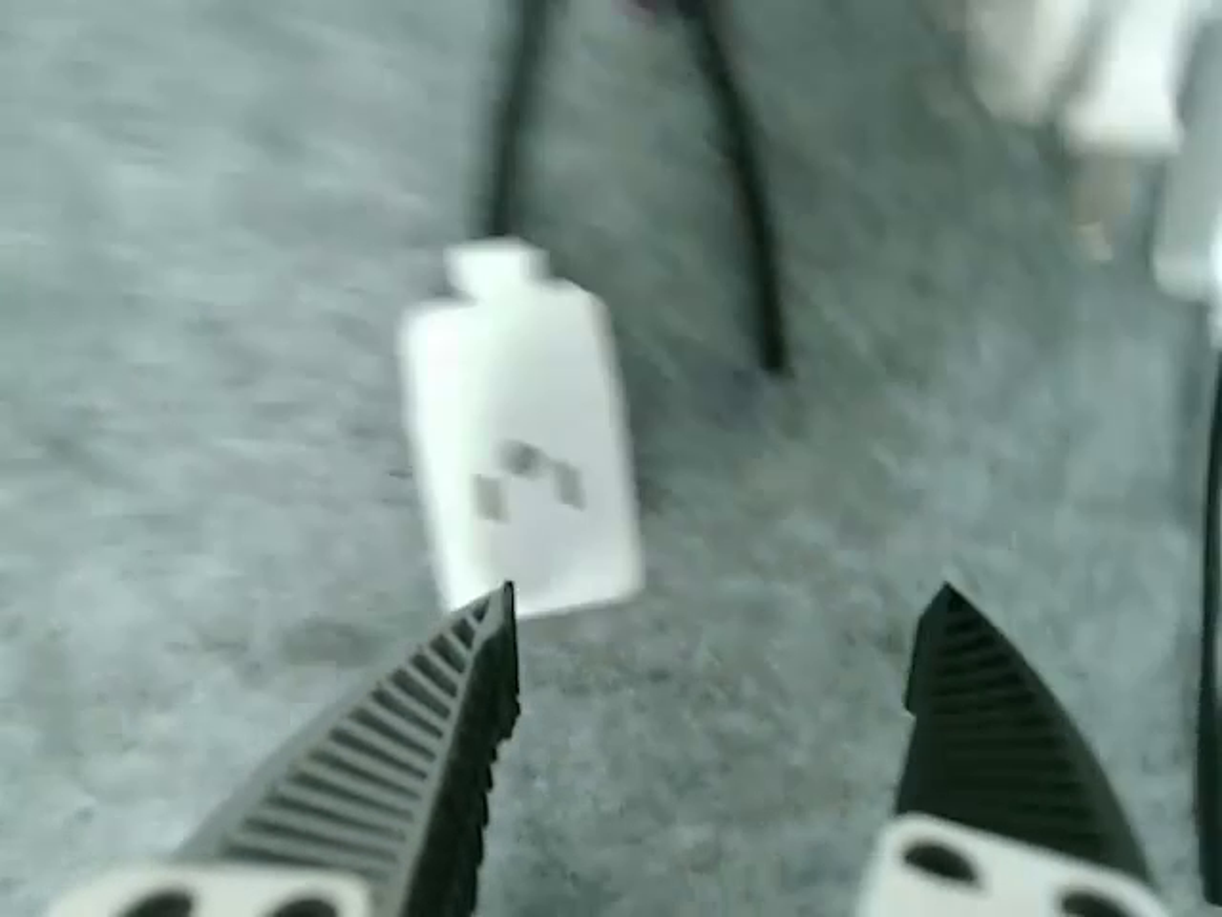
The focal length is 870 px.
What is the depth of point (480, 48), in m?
0.12
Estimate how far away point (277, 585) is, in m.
0.14
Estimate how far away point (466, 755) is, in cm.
9.3
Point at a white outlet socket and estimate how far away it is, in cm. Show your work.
Position in the image: (520, 478)
Edges: (491, 238), (540, 613)
Size in the image = sqrt((540 - 491)^2 + (613 - 238)^2) = 378 px
True size ≈ 5.9 cm
Depth = focal length * true size / size in the image = 870 * 5.9 / 378 = 13.6 cm
